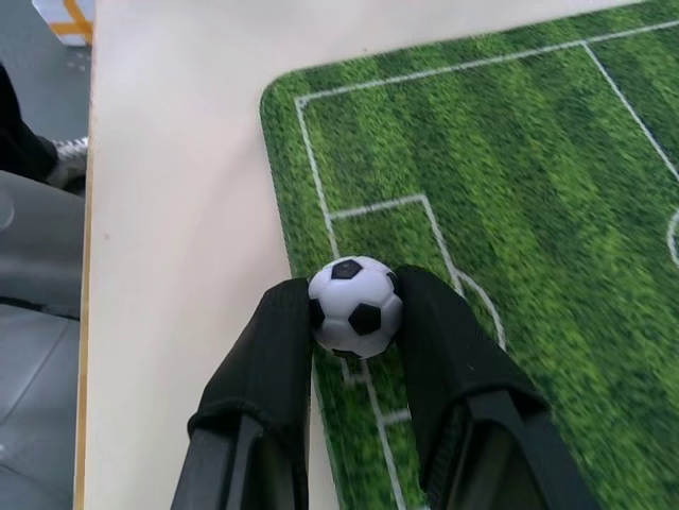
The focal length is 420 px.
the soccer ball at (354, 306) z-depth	8 cm
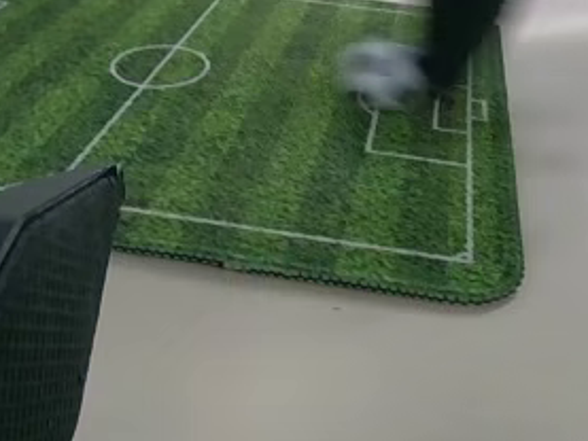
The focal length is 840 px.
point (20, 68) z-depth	28 cm
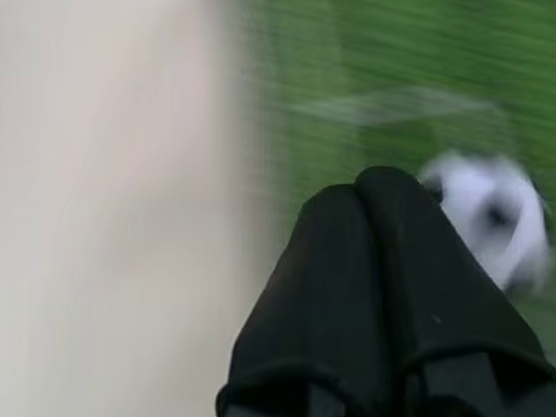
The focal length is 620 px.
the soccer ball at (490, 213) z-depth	10 cm
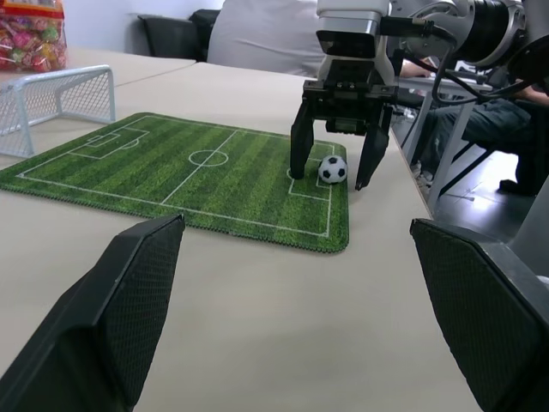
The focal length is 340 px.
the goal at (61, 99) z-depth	35 cm
